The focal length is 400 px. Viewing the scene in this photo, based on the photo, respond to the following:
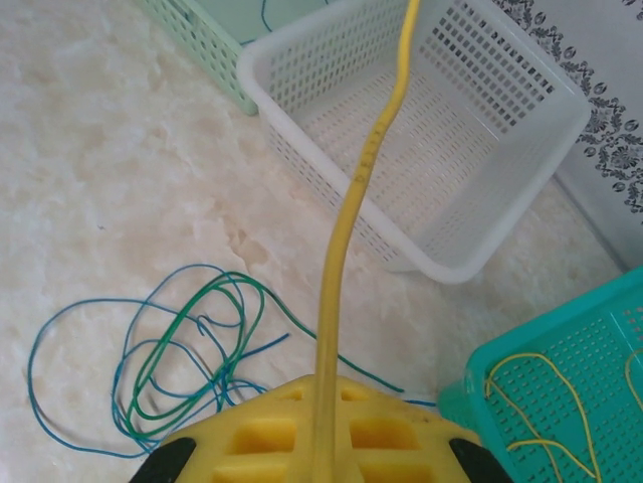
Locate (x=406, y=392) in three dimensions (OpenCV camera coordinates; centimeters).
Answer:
(7.9, 13.7, 36.6)

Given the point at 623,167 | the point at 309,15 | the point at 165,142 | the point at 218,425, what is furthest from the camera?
the point at 623,167

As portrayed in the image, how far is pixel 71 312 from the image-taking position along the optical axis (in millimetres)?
305

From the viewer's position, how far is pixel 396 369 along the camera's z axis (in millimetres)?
372

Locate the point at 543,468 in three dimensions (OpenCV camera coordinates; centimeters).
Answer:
(21.4, 21.5, 37.8)

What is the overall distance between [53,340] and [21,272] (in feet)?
0.199

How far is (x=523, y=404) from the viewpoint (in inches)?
15.55

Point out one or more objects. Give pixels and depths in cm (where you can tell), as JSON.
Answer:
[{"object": "white basket", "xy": [523, 161], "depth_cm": 44.0}, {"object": "yellow cable", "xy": [354, 190]}]

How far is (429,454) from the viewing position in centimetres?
5.9

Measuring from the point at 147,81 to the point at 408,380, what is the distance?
1.299ft

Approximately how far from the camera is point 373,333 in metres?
0.378

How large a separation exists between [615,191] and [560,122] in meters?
0.154

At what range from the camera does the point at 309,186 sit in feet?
1.298

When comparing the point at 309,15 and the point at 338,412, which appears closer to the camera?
the point at 338,412

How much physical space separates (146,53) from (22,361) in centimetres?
31.7

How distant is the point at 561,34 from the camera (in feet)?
1.640

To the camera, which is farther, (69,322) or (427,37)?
(427,37)

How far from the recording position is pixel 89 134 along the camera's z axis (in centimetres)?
36.3
